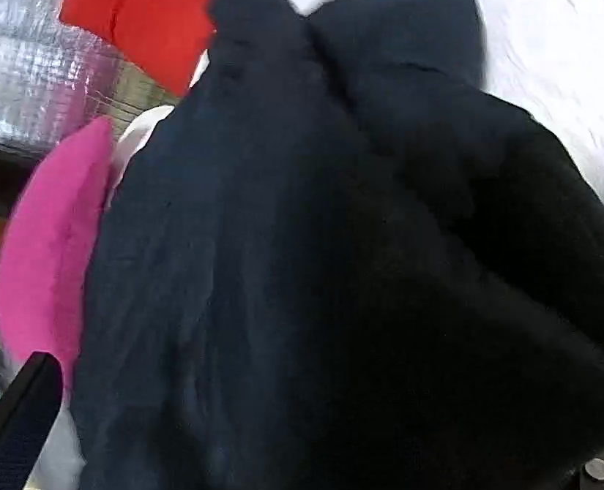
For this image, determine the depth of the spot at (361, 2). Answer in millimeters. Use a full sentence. The spot at (361, 2) lies at roughly 175 millimeters from the camera.
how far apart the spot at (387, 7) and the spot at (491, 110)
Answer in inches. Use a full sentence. The direct distance between the spot at (387, 7) and the spot at (491, 110) works out to 2.6 inches.
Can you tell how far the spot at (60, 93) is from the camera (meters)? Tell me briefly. The depth of the spot at (60, 93) is 0.871 meters.
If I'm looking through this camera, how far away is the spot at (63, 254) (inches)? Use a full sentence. The spot at (63, 254) appears at a camera distance of 21.0 inches.
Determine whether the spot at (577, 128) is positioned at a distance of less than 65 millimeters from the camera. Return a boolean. false
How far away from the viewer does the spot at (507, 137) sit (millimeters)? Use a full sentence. Along the camera's viewing axis, the spot at (507, 137) is 123 millimeters out.
